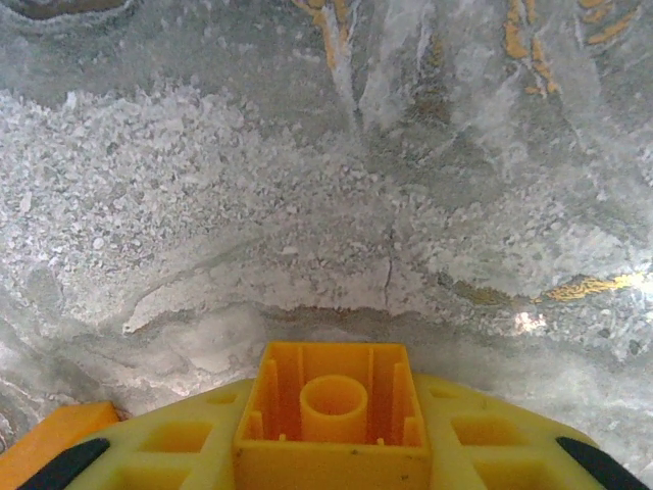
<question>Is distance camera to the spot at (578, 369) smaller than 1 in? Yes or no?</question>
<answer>No</answer>
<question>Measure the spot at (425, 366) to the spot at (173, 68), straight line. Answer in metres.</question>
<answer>0.085 m</answer>
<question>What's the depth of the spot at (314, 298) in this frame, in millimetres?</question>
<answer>91 mm</answer>
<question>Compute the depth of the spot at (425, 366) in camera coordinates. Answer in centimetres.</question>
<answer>9.2 cm</answer>
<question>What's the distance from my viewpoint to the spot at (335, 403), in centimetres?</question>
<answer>8.4 cm</answer>
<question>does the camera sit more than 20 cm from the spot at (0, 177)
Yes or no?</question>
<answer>No</answer>
